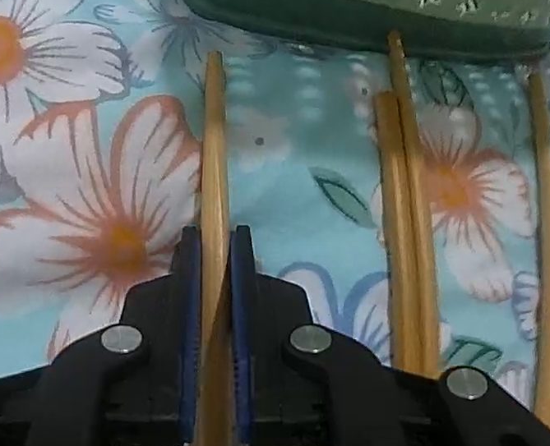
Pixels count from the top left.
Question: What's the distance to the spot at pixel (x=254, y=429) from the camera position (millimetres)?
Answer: 75 millimetres

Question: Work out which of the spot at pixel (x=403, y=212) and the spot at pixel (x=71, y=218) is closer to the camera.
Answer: the spot at pixel (x=71, y=218)

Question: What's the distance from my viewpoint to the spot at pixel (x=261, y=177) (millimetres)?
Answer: 133 millimetres

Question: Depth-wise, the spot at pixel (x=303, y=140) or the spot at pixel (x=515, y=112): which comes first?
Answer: the spot at pixel (x=303, y=140)

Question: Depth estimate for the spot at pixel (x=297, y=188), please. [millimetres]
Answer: 136 millimetres

